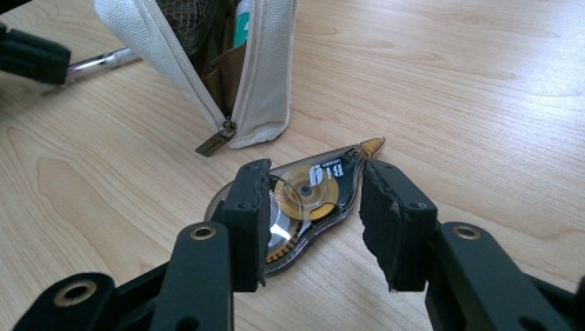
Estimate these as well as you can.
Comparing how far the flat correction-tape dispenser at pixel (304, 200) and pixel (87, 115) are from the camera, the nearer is the flat correction-tape dispenser at pixel (304, 200).
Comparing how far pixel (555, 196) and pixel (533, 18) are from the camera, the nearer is pixel (555, 196).
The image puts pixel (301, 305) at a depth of 12.7cm.
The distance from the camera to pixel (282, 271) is 13.5cm.
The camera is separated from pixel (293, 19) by 13.2cm.
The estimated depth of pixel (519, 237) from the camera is 13.1cm.
